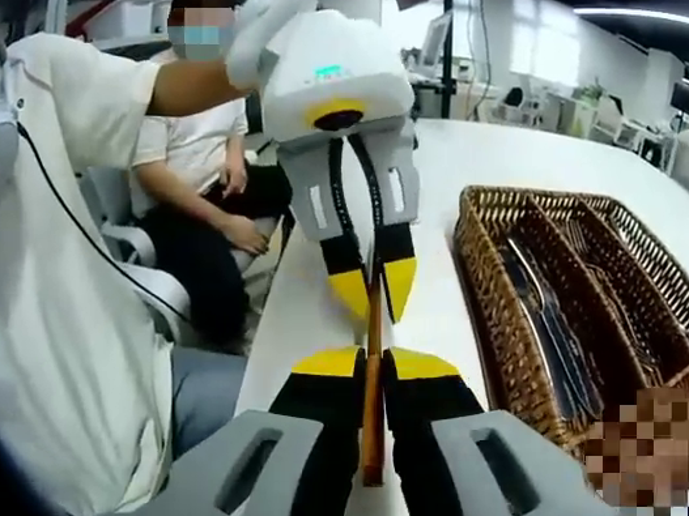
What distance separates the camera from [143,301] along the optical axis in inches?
13.81

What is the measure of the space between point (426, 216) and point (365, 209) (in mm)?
77

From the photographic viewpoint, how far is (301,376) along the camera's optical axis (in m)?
0.090

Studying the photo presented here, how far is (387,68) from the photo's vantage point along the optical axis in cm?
7.4

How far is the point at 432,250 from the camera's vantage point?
0.279 m

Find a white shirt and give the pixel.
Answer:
(29, 329)

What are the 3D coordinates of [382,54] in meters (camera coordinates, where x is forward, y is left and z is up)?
(0.075, -0.012, 0.069)

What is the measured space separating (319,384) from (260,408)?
107 millimetres

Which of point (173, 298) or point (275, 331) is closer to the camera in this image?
point (275, 331)

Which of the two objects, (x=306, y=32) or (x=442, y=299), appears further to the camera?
(x=442, y=299)

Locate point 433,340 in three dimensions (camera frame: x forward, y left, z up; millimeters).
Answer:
(197, -66, -64)

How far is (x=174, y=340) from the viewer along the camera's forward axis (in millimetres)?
398

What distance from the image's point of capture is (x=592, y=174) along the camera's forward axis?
420 millimetres

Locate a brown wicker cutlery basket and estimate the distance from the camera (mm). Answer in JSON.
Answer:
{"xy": [518, 355], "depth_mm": 142}

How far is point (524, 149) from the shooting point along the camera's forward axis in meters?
0.519

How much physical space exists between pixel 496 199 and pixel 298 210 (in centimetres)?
21.2

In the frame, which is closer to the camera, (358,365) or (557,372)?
(358,365)

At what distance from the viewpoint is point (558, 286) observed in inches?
7.84

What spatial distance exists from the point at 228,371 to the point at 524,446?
378 millimetres
